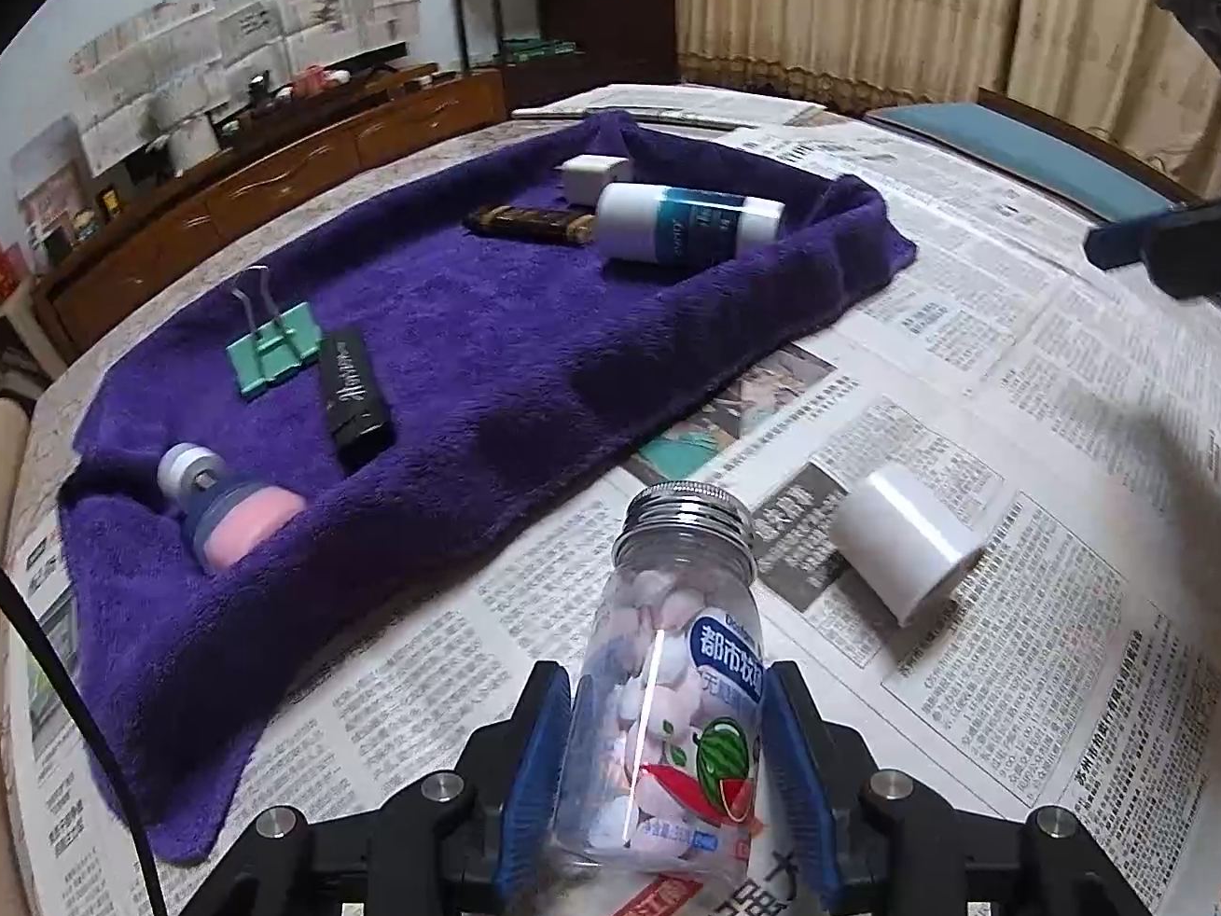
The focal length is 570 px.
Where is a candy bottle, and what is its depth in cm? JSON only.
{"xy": [673, 694], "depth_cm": 9.2}
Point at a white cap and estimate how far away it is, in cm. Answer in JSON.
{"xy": [901, 542], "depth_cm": 12.3}
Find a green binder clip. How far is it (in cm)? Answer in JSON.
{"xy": [271, 350], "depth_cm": 19.4}
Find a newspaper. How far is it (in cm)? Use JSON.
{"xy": [1093, 675], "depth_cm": 12.4}
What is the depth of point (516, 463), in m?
0.142
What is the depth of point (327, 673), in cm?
13.0
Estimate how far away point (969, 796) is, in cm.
11.0
